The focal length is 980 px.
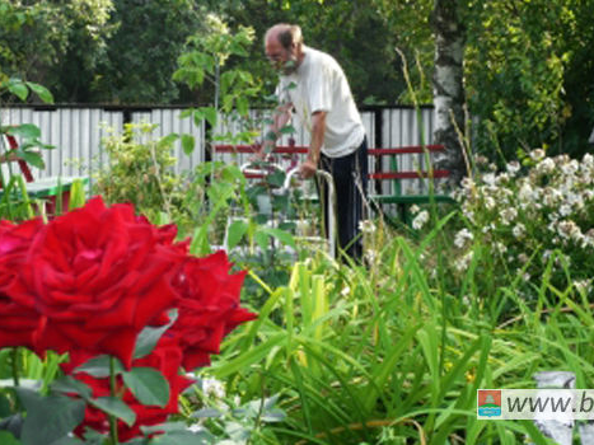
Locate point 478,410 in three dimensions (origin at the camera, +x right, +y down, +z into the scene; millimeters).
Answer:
(302, 311, 1616)

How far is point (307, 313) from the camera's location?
6.74 ft

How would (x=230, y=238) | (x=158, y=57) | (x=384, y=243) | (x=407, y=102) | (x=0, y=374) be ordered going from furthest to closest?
(x=158, y=57), (x=407, y=102), (x=384, y=243), (x=230, y=238), (x=0, y=374)

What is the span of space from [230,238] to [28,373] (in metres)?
0.91

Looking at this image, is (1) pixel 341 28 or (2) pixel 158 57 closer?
(1) pixel 341 28

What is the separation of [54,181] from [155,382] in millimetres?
4752

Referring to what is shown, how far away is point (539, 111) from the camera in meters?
10.3

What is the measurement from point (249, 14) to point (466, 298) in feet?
106

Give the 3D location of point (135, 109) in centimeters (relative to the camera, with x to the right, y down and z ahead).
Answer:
(-236, -165, 1442)

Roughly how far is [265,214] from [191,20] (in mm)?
25264

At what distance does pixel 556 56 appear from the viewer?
416 inches

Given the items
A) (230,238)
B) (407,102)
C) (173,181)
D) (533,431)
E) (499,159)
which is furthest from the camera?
(407,102)

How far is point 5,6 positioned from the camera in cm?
292

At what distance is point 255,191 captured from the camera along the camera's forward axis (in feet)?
11.5

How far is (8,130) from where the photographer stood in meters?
2.65

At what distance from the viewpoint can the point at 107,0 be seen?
81.9ft

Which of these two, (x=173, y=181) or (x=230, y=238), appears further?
(x=173, y=181)

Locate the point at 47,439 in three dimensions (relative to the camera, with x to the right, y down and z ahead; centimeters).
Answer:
(-23, 20, 89)

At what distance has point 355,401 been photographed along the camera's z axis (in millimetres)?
1654

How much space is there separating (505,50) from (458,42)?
1.72 ft

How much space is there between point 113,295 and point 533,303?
2.87 metres

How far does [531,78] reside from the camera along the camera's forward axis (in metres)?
10.1

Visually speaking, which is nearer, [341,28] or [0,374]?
[0,374]
